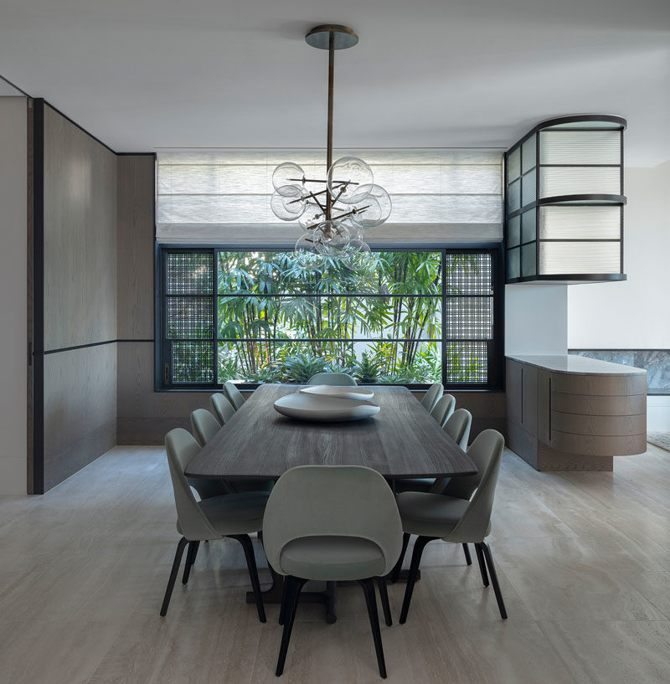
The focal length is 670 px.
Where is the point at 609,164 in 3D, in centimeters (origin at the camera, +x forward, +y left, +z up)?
(520, -212, 137)

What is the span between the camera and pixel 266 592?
2.95 metres

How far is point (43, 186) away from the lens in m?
4.57

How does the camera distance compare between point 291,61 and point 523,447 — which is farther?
point 523,447

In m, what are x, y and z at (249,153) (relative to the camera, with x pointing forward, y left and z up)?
(6.16, 0.78, 1.73)

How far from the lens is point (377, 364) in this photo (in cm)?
666

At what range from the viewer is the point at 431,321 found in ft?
21.9

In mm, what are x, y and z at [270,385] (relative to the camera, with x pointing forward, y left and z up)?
(5129, 496, -333)

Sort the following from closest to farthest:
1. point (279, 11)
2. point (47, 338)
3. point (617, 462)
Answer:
1. point (279, 11)
2. point (47, 338)
3. point (617, 462)

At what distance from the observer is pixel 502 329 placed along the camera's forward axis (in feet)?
20.7

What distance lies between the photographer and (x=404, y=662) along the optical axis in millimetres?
2441

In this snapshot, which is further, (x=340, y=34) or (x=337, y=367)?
(x=337, y=367)

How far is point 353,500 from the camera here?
2240mm

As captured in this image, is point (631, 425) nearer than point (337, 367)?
Yes

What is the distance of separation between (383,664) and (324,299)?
4563mm

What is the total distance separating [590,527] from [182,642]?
98.8 inches

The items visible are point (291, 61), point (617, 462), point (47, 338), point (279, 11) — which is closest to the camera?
point (279, 11)

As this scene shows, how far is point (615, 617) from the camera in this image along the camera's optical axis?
9.20 ft

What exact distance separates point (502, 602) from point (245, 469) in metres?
1.22

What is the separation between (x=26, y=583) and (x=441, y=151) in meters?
4.82

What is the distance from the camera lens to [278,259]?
6.60 metres

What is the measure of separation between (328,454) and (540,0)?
2.35 meters

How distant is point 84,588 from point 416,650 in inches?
61.4
